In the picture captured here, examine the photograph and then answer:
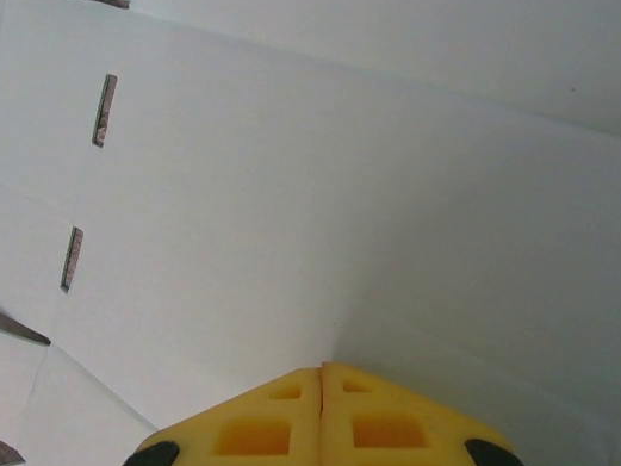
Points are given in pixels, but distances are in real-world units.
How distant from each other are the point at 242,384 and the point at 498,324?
0.194ft

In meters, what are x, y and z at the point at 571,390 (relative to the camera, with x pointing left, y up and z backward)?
(-0.042, -0.026, -0.076)

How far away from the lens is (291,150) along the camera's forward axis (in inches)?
3.87

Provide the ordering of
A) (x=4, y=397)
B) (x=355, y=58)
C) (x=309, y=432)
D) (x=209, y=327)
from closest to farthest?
(x=309, y=432), (x=355, y=58), (x=209, y=327), (x=4, y=397)

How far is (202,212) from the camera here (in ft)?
0.365

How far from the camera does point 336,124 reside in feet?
0.305

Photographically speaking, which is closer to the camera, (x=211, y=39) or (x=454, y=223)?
(x=454, y=223)

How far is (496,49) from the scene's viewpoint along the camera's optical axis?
0.254 ft

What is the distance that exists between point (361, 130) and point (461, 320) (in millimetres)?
40

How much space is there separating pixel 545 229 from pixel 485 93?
25 millimetres

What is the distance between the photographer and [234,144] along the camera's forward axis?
0.106m

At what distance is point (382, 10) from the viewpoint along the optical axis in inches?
3.42

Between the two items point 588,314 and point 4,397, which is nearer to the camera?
point 588,314

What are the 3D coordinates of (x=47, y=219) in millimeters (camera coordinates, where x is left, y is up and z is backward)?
(79, 4, -140)

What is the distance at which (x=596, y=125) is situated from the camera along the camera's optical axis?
0.234 ft

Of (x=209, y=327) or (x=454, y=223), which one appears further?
(x=209, y=327)

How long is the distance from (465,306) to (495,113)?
0.112 ft

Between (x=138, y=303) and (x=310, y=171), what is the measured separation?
6.1cm

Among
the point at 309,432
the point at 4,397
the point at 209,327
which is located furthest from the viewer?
the point at 4,397

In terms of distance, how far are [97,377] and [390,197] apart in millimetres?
100

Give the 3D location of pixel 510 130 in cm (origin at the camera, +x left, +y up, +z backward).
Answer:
(-3.4, 1.7, -7.7)

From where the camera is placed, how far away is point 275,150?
100 mm

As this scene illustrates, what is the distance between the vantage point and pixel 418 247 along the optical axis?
3.40 inches
